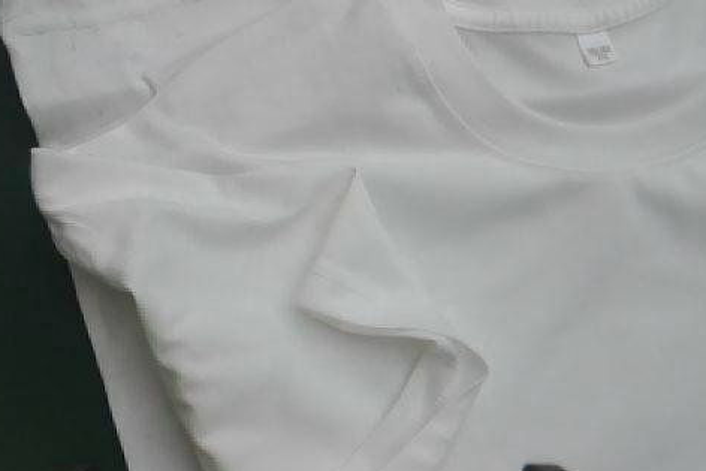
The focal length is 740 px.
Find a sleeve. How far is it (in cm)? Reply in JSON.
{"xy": [326, 382], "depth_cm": 30.5}
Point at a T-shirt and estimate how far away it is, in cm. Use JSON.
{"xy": [430, 245], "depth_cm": 31.3}
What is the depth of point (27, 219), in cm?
30.7
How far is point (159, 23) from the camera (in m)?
0.320
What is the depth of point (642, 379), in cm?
31.0
